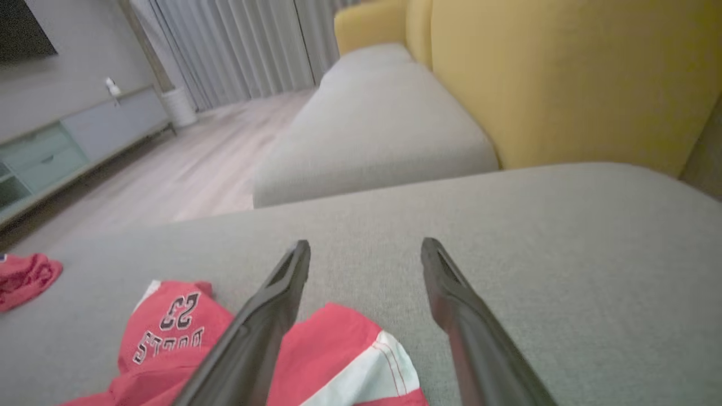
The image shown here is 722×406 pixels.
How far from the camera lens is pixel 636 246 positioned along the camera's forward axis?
24.5 cm

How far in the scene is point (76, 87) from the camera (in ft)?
7.06

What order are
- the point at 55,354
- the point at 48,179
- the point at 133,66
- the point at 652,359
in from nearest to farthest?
the point at 652,359, the point at 55,354, the point at 48,179, the point at 133,66

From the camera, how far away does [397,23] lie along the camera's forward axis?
229.2 cm

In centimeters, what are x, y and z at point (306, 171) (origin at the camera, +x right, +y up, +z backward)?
(-12.0, 11.9, -61.2)

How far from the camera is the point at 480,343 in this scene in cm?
6.7

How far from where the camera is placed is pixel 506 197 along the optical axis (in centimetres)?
34.1

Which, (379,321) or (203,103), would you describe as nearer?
(379,321)

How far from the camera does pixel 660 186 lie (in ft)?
1.06

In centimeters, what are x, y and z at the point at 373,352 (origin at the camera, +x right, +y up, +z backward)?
(0.8, -8.7, -18.9)

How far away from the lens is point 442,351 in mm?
201

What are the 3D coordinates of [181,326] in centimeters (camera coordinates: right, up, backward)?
(-14.5, -8.1, -22.1)

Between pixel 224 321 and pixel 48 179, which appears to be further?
pixel 48 179

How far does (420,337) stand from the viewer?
21.2cm

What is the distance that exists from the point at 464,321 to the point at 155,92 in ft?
11.08

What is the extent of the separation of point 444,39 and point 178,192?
1.53 metres

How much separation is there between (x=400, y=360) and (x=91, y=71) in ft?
11.34

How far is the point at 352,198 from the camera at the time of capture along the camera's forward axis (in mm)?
420

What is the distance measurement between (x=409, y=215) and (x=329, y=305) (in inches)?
6.51

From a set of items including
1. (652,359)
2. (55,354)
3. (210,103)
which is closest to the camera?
(652,359)

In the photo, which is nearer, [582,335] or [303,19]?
[582,335]

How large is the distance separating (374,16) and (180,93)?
2132 mm

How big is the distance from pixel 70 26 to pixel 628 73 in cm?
357.1
